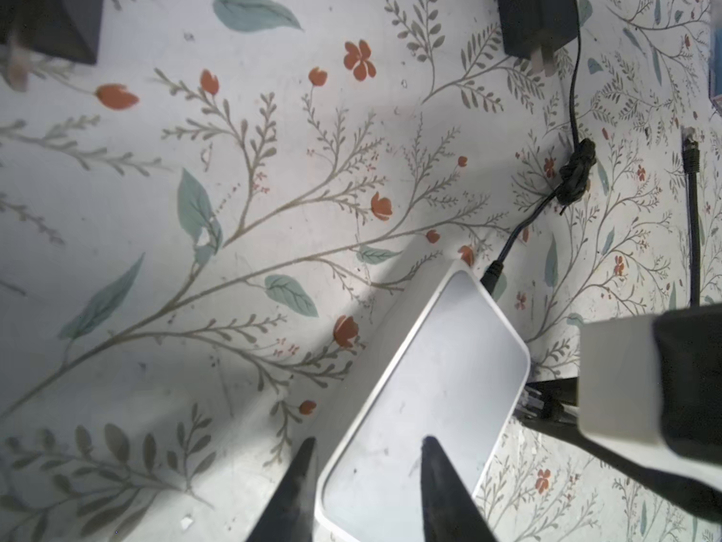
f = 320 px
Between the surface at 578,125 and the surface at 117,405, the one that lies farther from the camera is the surface at 578,125.
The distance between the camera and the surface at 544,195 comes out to 206 mm.
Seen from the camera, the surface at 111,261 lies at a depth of 98 mm.
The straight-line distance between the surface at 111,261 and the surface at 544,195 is 224 mm.
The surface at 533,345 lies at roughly 193 mm from the camera.
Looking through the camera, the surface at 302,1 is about 131 mm away.
